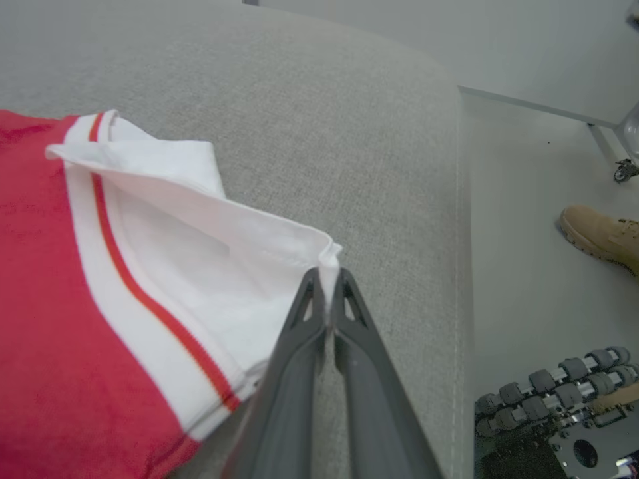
[request] What's the length of the vector from the spot at (x=153, y=58) to the spot at (x=407, y=179)? Measure in centimeters. Reply in plain English.
[reply] Roughly 23.3cm.
[request] Find the depth of the spot at (x=241, y=191). Measure in centimeters. Reply in plain English.
[reply] I'd estimate 18.1cm.
[request] Could you estimate how far the spot at (x=142, y=100) is from the camera? Measure in centimeters. Reply in plain English.
[reply] Estimated at 22.5cm.
[request] What's the range from the camera to the spot at (x=153, y=58)? Measure in centimeters. Reply in plain English.
[reply] The depth is 27.6cm.
